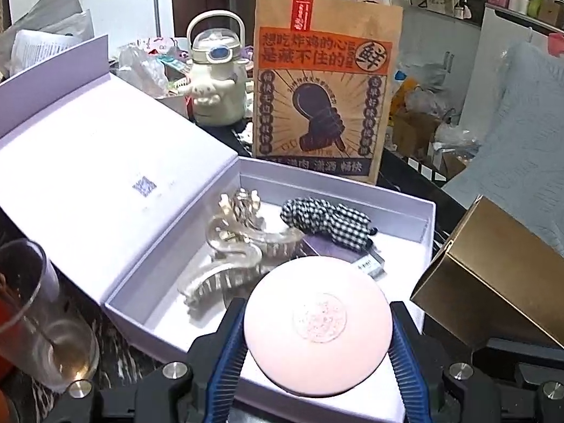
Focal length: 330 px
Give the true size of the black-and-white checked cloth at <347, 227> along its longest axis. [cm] 9 centimeters
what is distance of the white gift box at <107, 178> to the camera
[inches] 10 inches
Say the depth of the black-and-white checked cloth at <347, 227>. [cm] 31 centimeters
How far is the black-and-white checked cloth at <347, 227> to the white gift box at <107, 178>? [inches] 9 inches
